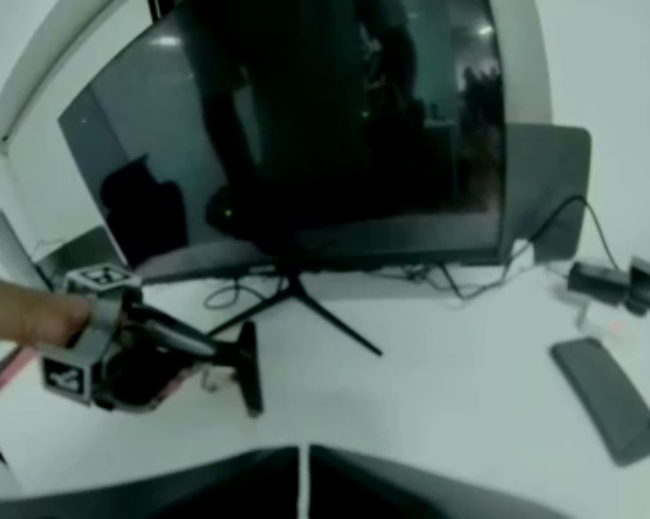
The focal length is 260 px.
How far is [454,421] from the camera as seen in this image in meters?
0.217

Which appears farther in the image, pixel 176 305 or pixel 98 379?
pixel 176 305

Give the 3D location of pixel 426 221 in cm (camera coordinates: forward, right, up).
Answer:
(29.2, 11.2, 4.4)

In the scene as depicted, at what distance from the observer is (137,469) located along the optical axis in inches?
7.86

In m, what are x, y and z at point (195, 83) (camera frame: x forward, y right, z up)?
(0.270, -0.143, 0.210)

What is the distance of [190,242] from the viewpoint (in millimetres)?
387

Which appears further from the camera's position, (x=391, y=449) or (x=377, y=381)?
(x=377, y=381)

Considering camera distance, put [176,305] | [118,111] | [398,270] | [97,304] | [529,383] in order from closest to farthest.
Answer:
[97,304] < [529,383] < [118,111] < [398,270] < [176,305]

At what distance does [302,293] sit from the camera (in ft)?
1.502

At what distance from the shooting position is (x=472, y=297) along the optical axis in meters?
0.391

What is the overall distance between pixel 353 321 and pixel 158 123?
38.8 centimetres

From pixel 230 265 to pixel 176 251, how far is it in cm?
10.4

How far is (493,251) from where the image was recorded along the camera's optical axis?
0.286 m

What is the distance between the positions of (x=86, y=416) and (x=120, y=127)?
1.481ft

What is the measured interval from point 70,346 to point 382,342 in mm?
363

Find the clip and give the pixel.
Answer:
(247, 369)

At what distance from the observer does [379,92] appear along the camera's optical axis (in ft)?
0.798

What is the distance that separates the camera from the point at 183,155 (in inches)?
12.51
